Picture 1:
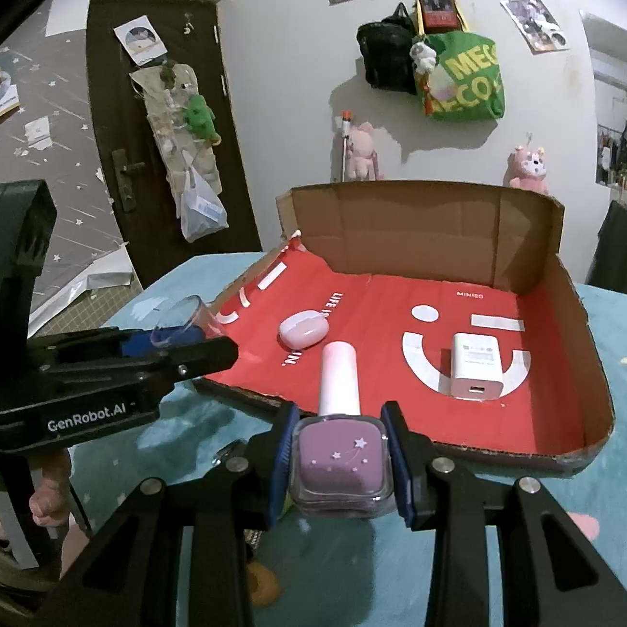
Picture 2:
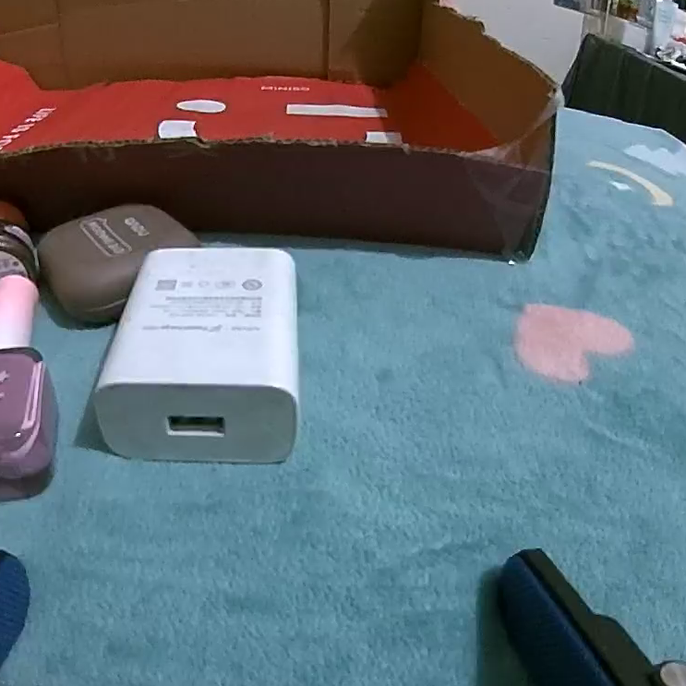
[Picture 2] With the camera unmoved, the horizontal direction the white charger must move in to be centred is right.
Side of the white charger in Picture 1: right.
